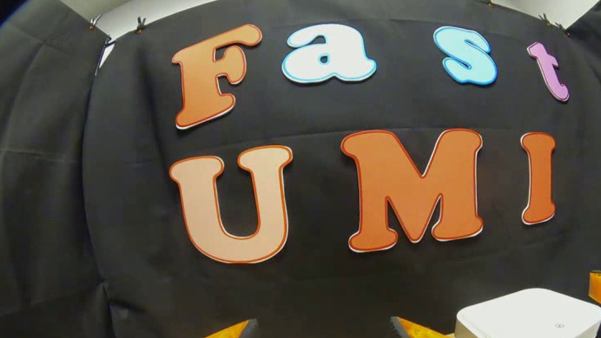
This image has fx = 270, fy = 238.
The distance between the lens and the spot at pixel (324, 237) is 56.9 cm.
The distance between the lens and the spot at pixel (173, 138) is 64.4 cm.
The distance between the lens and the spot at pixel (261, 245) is 57.8 cm.
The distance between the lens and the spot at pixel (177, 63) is 67.9 cm.
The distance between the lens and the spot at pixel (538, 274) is 45.0 cm.
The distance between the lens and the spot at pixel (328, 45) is 61.4 cm.
